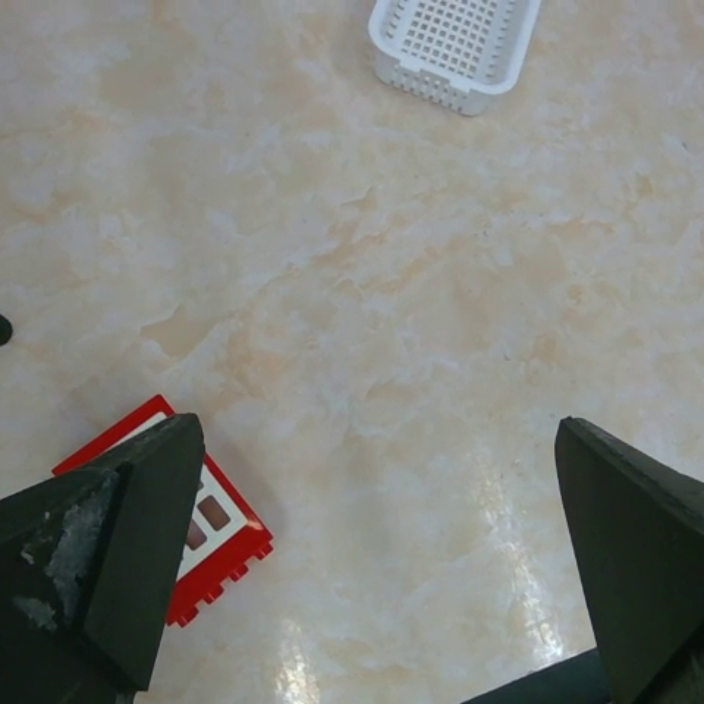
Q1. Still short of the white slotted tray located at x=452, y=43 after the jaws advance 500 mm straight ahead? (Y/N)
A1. N

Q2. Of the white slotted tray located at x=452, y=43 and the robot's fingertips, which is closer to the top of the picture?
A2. the white slotted tray located at x=452, y=43

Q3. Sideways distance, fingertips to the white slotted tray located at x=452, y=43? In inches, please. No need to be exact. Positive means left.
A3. -2

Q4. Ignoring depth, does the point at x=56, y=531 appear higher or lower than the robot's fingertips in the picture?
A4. lower

